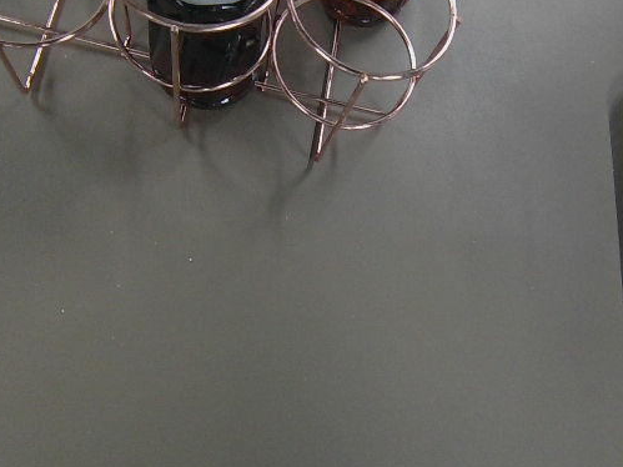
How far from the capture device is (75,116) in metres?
0.357

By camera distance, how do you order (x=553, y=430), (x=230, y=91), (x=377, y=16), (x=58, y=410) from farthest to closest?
1. (x=377, y=16)
2. (x=553, y=430)
3. (x=230, y=91)
4. (x=58, y=410)

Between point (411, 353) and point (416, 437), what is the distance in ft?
0.166

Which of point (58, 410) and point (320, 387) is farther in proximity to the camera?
point (320, 387)

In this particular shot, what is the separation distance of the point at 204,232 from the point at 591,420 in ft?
0.930

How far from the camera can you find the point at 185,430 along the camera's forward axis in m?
0.330

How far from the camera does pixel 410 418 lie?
1.170 ft

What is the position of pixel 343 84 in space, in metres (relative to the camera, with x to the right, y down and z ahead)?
(0.022, -0.102, 0.398)

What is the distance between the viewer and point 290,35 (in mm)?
397

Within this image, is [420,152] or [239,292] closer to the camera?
[239,292]

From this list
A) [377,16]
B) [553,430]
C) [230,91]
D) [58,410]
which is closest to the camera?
[58,410]

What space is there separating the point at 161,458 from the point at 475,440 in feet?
0.621

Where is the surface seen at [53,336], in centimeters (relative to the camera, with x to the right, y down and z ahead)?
(-14.2, 5.7, 32.8)

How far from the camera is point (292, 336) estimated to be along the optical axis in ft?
1.160

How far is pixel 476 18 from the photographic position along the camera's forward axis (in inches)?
17.03

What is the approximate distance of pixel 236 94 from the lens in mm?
360

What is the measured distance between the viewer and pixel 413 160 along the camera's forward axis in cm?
39.6

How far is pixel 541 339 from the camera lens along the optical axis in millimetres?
386

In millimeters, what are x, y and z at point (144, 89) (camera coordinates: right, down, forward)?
(-104, -90, 369)

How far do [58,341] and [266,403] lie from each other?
0.396ft

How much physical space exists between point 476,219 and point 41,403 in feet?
0.943

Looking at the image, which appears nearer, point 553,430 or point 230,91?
point 230,91

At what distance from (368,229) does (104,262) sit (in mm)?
162
